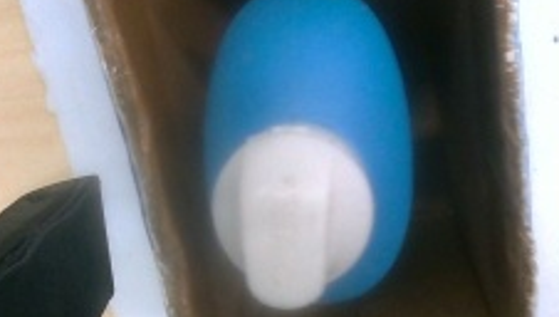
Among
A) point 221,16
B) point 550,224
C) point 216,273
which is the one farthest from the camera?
point 550,224

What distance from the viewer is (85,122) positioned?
12.56 inches

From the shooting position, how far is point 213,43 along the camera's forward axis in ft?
0.707

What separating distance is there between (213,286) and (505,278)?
8.7 cm

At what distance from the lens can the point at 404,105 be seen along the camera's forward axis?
0.135 metres

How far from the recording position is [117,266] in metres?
0.336

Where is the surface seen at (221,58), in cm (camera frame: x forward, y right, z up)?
(14.0, -1.5, 2.6)

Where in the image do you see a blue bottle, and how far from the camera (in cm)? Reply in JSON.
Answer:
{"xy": [307, 139], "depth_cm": 10.4}

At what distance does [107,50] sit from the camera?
5.32 inches

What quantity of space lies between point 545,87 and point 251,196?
22.4 cm

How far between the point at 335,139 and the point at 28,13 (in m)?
0.268

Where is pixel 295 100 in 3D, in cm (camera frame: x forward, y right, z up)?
(11.8, 0.4, 1.3)

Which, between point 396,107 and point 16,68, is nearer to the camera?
point 396,107

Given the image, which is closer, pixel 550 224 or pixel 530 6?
pixel 530 6

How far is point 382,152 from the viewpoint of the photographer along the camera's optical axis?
0.400 ft

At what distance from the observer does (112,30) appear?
13.6 cm

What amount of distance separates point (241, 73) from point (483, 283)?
0.114m

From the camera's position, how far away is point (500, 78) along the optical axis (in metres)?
0.123
